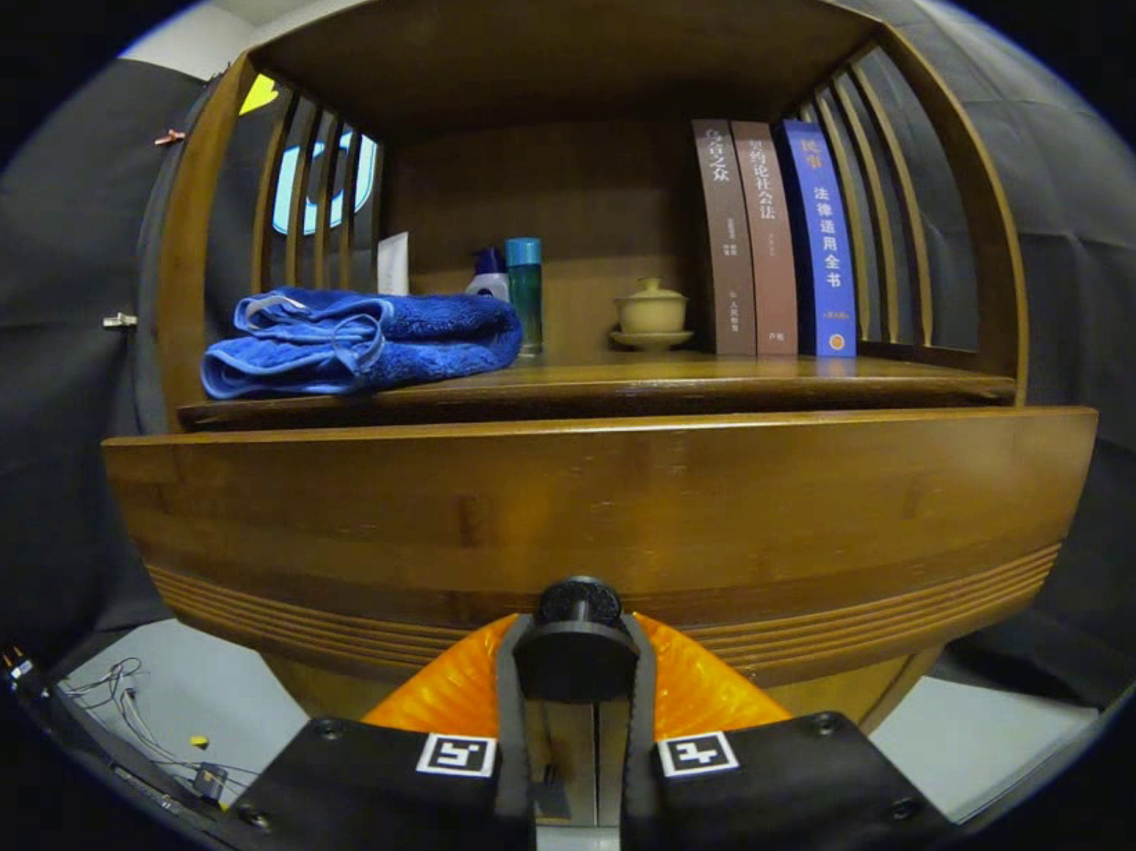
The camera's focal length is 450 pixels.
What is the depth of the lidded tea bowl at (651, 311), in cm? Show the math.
Actual size ~ 7.0 cm
Edges: (617, 314), (686, 314)
Size in the image = 686 - 617 = 69 px
Depth = focal length * actual size / size in the image = 450 * 7.0 / 69 = 45.7 cm
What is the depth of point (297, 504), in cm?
15.5
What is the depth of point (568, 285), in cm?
51.1
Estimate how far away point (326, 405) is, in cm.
19.9
